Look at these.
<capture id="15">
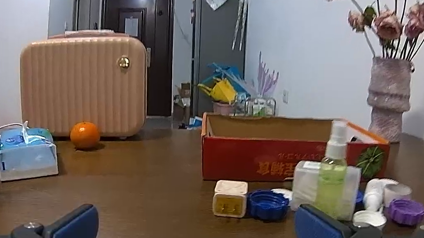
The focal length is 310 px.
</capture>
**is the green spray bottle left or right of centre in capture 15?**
right

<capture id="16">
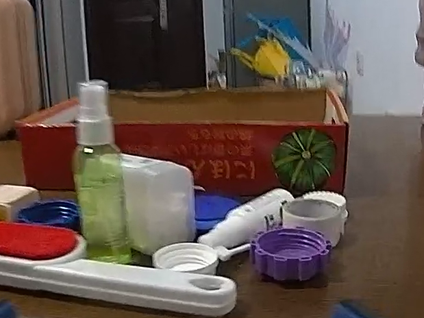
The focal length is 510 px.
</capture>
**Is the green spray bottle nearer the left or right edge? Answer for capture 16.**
left

